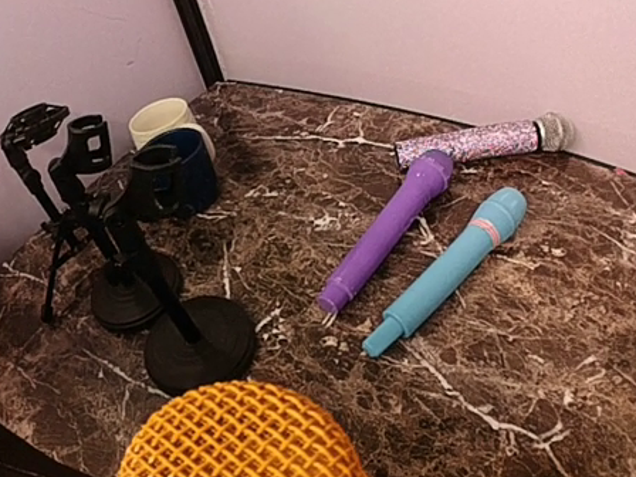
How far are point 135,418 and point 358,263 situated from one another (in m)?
0.261

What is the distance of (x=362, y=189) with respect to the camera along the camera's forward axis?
58.8 cm

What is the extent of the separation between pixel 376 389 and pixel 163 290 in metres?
0.202

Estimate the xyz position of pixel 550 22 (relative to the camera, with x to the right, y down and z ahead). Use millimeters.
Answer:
(282, -254, 500)

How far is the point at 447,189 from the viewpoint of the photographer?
1.848 feet

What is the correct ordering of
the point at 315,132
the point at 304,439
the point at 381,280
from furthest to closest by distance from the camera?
the point at 315,132
the point at 381,280
the point at 304,439

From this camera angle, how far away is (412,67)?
66.4 cm

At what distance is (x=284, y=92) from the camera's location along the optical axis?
2.601 ft

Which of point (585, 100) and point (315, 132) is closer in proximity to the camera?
point (585, 100)

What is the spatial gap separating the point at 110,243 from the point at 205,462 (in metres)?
0.482

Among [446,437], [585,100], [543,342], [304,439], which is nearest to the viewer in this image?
[304,439]

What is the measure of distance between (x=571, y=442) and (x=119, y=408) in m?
0.410

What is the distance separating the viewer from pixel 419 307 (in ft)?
1.396

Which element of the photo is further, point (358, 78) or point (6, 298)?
point (358, 78)

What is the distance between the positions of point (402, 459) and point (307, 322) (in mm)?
164

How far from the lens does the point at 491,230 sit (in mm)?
462

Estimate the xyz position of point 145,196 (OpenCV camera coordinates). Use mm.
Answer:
(-121, -30, 328)

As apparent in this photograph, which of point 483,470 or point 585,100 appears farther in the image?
point 585,100

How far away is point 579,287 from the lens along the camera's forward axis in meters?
0.438

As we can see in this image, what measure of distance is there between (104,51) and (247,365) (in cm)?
58.6

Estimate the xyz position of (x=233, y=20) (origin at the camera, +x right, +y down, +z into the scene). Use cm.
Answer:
(-14.0, -38.6, 79.2)

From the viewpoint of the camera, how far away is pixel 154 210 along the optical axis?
13.20 inches

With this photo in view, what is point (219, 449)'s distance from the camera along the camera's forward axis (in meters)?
0.066
